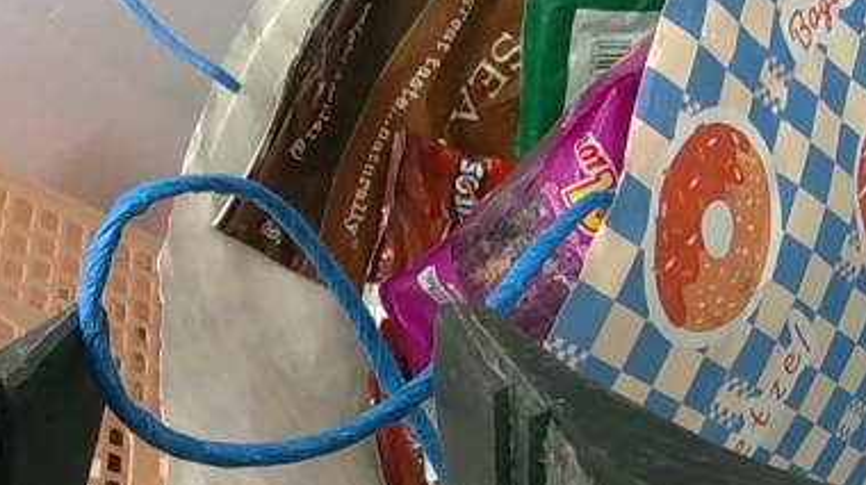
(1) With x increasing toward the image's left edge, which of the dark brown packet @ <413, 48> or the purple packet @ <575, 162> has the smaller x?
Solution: the purple packet
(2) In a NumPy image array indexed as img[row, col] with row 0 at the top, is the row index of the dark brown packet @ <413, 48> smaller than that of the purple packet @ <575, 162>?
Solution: yes
